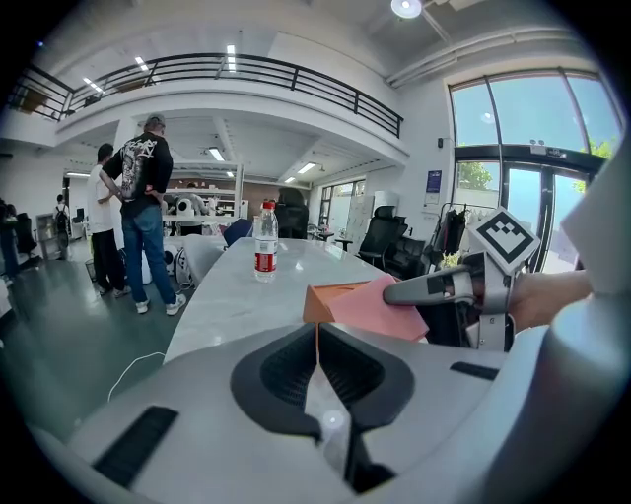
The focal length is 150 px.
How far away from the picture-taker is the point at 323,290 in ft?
0.915

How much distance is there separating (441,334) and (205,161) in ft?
8.772

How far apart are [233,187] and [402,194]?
5.896m

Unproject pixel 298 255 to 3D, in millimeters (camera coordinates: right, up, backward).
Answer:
(-79, -20, -726)

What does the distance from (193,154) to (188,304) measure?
5.199 m

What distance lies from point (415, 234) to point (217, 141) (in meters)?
5.047

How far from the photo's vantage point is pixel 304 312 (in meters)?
0.289

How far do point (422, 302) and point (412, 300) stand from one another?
0.038ft

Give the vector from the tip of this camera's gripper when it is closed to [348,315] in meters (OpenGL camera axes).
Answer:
(0.039, -0.036, -0.085)

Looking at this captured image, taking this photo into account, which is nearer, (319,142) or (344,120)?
(344,120)

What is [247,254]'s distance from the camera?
63.5 centimetres

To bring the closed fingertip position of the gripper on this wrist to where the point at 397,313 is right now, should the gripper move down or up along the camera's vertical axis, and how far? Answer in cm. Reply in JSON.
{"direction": "down", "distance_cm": 2.8}

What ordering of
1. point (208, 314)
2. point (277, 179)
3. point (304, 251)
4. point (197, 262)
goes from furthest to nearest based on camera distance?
point (277, 179) → point (304, 251) → point (197, 262) → point (208, 314)

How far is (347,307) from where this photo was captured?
0.200 m

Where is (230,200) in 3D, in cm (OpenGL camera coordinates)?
(-357.2, 217.4, -566.6)

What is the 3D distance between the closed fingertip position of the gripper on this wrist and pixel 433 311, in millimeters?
151

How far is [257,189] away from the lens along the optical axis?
535.7cm

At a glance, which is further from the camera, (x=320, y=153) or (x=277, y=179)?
(x=277, y=179)

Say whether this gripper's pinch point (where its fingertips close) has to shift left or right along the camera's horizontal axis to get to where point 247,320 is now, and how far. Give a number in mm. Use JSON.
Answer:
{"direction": "left", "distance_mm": 138}

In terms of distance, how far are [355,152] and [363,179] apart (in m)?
1.176

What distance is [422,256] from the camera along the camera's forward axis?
2501mm

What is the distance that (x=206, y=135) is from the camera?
95.42 inches

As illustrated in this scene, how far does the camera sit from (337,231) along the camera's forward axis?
5.339 meters

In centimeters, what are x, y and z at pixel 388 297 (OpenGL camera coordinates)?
(9.8, -6.1, -18.0)

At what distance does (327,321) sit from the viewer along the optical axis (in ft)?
0.673

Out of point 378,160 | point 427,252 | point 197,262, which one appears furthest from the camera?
point 378,160
